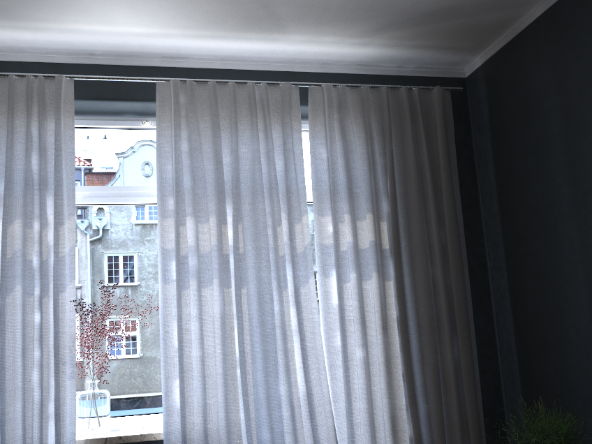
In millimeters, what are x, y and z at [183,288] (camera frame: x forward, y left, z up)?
(3264, 600, -355)

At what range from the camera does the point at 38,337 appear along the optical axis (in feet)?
10.1

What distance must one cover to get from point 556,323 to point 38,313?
8.91 feet

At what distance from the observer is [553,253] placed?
3.36 m

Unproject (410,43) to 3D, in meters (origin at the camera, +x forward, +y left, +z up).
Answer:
(3.80, -0.69, 1.07)

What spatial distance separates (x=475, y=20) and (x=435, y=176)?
92cm

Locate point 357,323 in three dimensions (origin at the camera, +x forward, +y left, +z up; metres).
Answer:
(3.51, -0.35, -0.58)

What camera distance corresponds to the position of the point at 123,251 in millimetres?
3652

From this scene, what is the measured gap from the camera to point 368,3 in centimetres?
331

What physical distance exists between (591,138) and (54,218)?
8.96 feet

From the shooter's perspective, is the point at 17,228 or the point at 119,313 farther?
the point at 119,313

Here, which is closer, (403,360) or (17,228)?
(17,228)

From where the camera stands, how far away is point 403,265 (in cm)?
361

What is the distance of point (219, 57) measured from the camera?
3782mm

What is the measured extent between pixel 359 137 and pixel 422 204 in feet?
1.81

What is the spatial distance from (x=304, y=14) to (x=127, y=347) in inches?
83.3

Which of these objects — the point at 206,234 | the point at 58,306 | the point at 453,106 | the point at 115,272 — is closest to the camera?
the point at 58,306

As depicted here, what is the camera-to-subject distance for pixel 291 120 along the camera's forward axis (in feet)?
12.0

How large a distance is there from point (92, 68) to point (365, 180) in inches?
68.2

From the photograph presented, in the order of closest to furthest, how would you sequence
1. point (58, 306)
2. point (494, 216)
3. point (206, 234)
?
point (58, 306) → point (206, 234) → point (494, 216)

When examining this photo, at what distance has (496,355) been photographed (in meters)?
3.87

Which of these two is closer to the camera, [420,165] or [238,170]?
[238,170]

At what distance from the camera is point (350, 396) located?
3367mm
